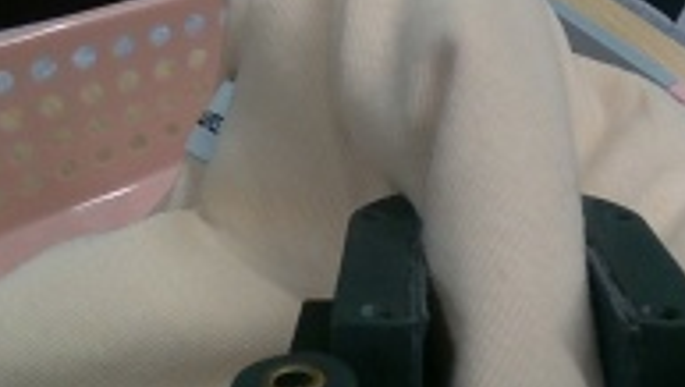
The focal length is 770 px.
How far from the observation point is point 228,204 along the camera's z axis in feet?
0.456

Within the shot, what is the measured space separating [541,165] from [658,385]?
0.029 metres

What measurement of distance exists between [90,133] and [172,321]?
0.210m

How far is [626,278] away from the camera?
3.08 inches

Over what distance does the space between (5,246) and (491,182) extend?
0.268 meters

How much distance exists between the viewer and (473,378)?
7.7 centimetres

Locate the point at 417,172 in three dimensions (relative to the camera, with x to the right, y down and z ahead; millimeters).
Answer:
(10, -3, 98)

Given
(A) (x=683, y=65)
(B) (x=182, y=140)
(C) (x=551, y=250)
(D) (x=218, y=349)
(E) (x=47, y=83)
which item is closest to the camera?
(C) (x=551, y=250)

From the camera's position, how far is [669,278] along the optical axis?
0.256 ft

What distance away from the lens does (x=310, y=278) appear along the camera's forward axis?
0.128 meters

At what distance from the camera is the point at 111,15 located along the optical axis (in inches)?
11.36

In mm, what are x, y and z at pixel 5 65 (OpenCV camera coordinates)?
(-113, -43, 275)

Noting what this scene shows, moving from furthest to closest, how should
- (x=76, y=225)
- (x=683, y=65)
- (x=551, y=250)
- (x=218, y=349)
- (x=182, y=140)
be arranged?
(x=683, y=65) > (x=182, y=140) > (x=76, y=225) > (x=218, y=349) > (x=551, y=250)

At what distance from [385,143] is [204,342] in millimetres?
42

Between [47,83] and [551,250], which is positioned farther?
[47,83]

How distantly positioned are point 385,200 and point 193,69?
0.236m

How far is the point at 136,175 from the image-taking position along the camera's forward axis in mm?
338

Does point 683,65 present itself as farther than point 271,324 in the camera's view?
Yes

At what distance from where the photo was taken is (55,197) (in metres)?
0.318

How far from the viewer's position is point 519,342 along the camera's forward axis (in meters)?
0.077

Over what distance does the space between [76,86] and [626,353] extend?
0.859 feet

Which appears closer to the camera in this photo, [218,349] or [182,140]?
[218,349]

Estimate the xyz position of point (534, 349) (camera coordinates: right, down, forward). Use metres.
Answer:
(0.020, 0.016, 0.077)
